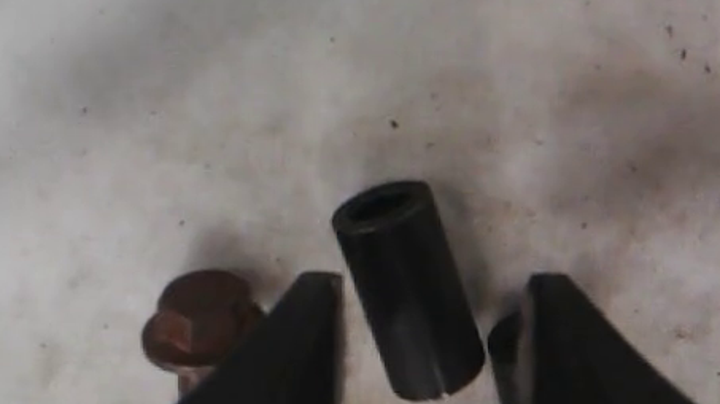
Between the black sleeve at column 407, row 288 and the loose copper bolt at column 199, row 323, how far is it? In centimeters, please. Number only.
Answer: 3.4
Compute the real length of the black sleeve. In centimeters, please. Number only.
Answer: 3.7
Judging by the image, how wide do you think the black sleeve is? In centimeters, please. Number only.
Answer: 1.7
